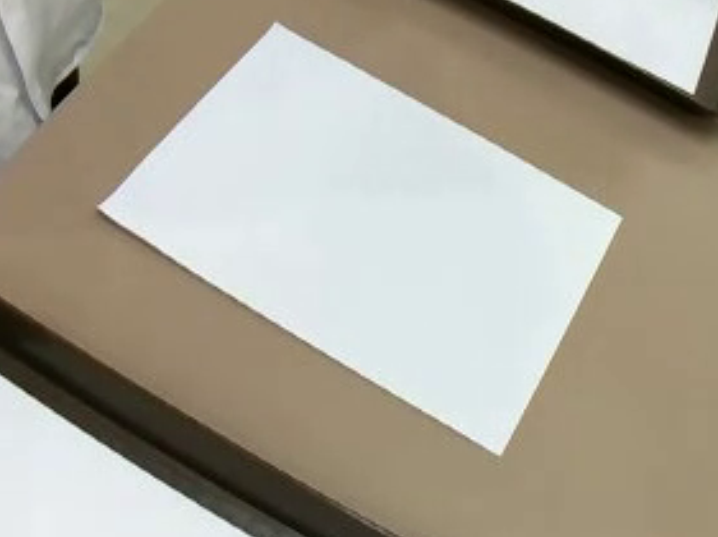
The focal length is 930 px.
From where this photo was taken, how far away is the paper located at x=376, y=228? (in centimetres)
About 60 centimetres.
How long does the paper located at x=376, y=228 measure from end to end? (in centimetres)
About 29 centimetres.
